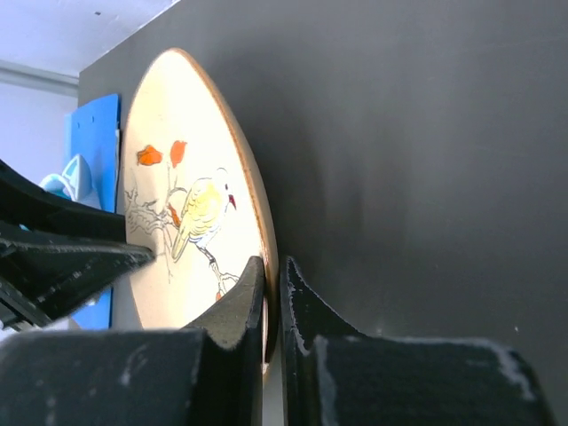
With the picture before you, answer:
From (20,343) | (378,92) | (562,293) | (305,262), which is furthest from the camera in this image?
(305,262)

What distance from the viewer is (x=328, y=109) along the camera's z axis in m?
0.144

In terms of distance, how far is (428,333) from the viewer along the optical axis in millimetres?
111

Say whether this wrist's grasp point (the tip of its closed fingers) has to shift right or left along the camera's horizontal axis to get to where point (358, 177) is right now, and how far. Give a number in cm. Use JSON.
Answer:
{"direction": "right", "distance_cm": 3.2}

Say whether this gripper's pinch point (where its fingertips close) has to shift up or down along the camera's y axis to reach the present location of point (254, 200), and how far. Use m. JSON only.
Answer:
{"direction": "up", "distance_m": 0.026}

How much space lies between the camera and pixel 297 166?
15.9cm

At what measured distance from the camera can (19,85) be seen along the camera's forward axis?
0.559 m

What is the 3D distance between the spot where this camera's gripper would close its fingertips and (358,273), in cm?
3.6

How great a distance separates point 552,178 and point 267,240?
0.275ft

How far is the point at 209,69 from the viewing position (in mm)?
221

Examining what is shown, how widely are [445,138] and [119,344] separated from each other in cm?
10.6

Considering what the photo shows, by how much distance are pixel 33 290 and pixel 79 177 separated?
0.678 feet

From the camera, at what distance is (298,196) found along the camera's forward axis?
0.518ft

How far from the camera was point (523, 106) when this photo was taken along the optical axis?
91mm

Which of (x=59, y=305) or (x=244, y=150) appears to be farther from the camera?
(x=59, y=305)

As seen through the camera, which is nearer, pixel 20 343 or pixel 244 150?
pixel 20 343

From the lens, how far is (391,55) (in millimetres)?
122

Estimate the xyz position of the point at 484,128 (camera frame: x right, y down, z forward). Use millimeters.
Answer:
(57, -25, 99)

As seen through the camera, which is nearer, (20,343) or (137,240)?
(20,343)

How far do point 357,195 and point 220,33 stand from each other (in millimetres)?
147

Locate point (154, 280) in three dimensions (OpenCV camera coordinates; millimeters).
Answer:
(-94, 46, 251)

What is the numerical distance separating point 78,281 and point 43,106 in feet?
1.629

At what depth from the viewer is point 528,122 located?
0.091 meters

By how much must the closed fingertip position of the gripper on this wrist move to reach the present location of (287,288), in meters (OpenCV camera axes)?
(0.005, 0.002, -0.044)

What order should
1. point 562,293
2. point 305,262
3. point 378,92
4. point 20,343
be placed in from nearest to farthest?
point 20,343, point 562,293, point 378,92, point 305,262

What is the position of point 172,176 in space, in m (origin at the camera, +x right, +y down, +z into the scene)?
(-0.074, -0.026, 0.231)
